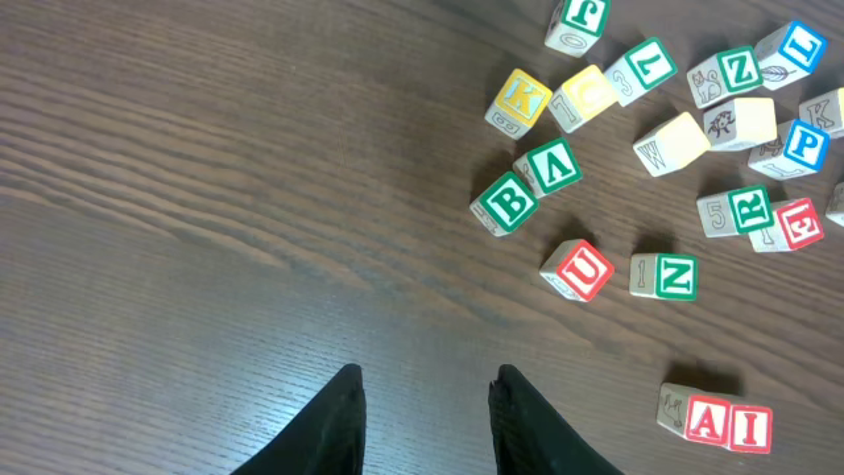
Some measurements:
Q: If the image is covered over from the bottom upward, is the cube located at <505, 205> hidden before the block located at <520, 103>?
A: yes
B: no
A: A: yes
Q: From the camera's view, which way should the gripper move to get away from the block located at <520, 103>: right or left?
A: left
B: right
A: A: left
